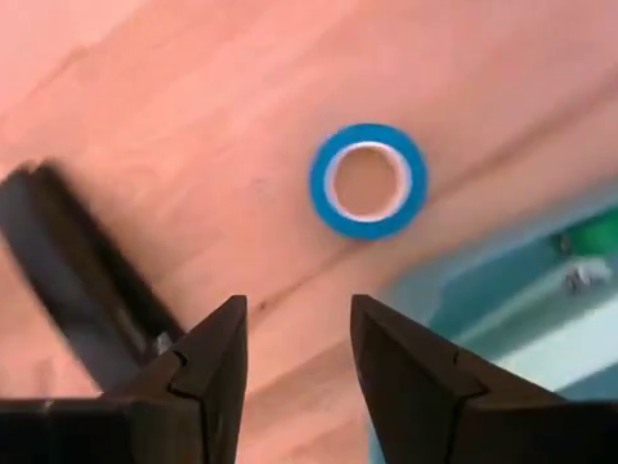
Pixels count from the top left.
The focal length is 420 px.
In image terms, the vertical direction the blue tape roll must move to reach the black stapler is down.
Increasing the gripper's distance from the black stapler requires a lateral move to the right.
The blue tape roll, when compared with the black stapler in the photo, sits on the right.
